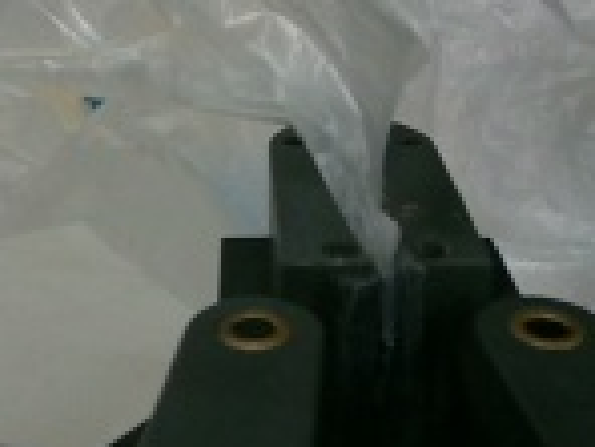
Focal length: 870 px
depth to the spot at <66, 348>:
26.7 centimeters
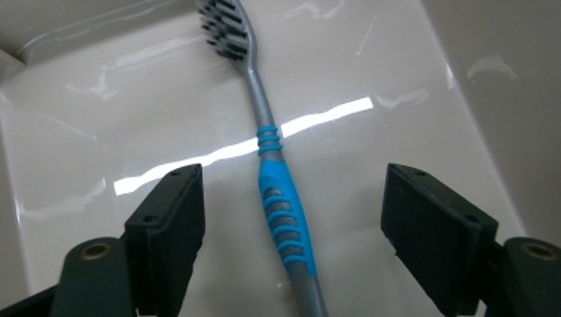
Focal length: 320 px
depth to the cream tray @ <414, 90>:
12.7 centimeters
